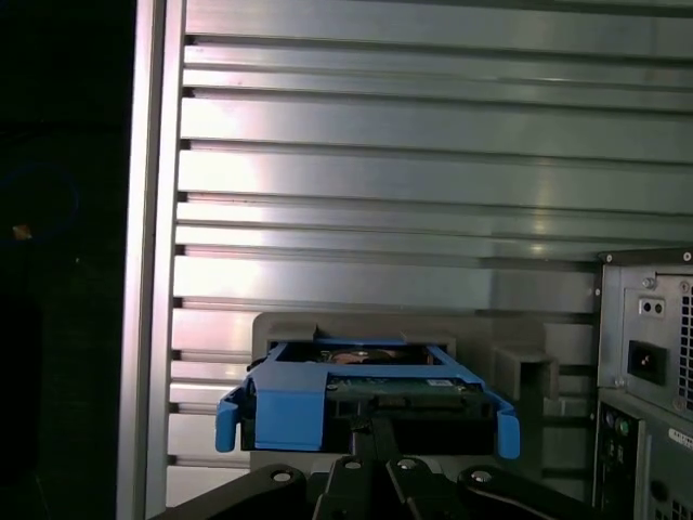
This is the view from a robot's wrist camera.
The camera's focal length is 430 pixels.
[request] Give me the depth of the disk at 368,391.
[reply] The depth is 17.7 centimeters.
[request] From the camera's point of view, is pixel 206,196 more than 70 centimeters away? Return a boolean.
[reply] false
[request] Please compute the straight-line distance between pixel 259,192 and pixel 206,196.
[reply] Close to 4.0 centimeters.
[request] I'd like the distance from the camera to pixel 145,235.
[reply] I'd estimate 32.1 centimeters.
